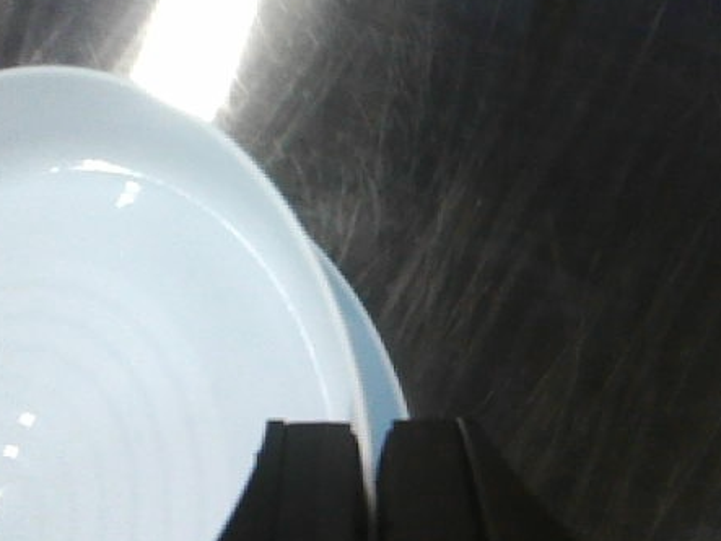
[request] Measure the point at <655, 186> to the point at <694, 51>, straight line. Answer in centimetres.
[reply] 4.3 centimetres
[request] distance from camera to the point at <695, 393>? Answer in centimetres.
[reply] 19.8 centimetres
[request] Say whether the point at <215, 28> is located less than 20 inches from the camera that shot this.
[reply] yes
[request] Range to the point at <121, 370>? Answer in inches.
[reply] 7.4 inches
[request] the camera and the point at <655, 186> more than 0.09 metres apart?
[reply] yes
